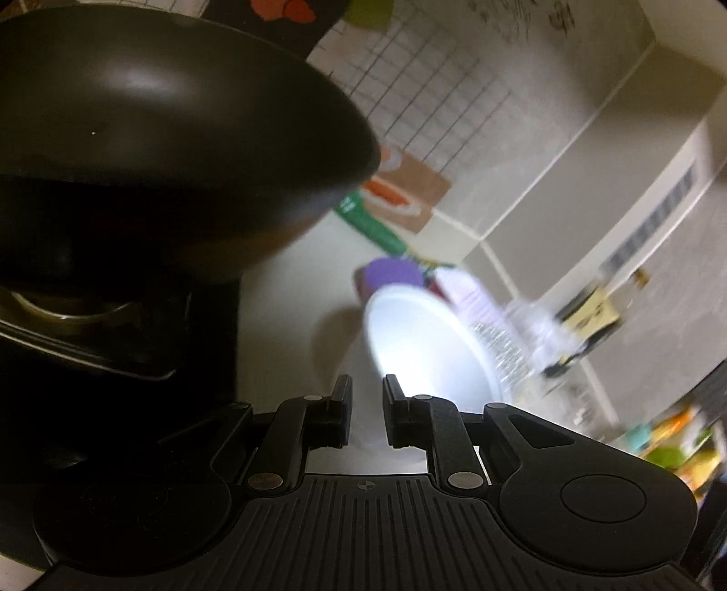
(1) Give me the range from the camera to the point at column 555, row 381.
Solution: 551 millimeters or so.
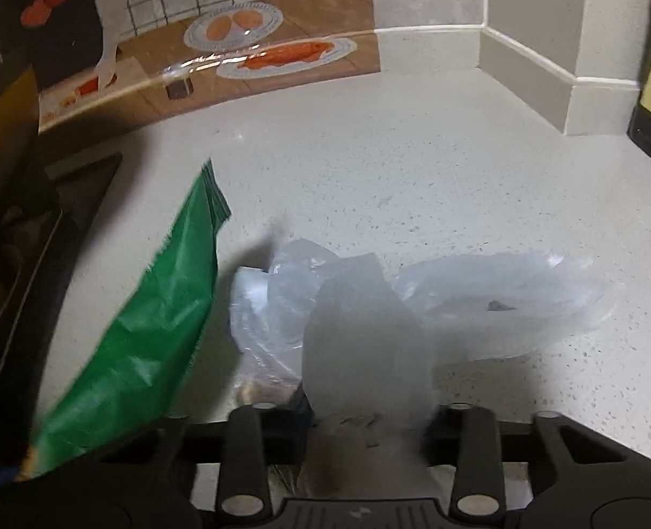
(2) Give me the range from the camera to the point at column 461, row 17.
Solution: 423 millimeters or so.
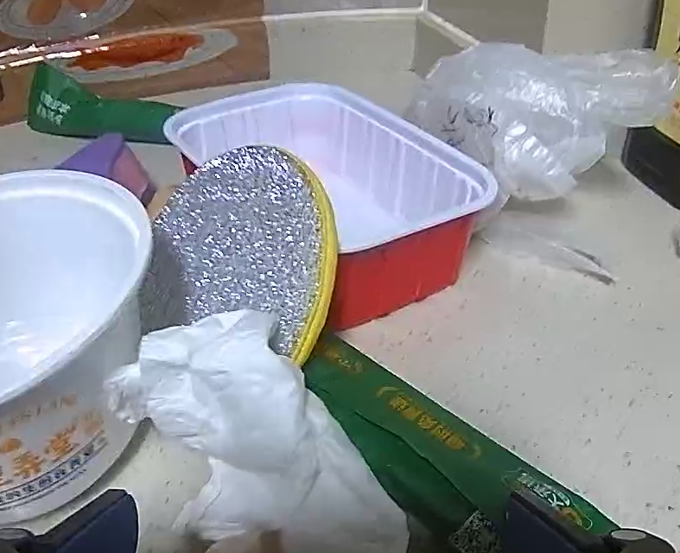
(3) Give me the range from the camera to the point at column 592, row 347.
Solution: 287 millimeters or so.
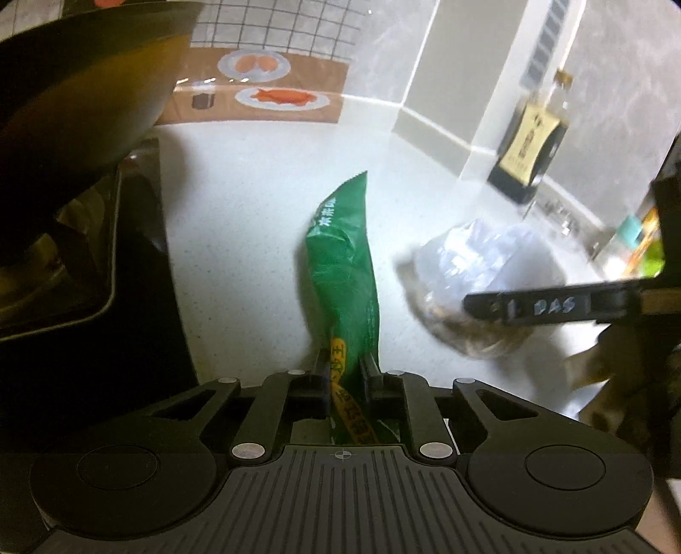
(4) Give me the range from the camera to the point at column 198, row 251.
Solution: 226 millimeters or so.
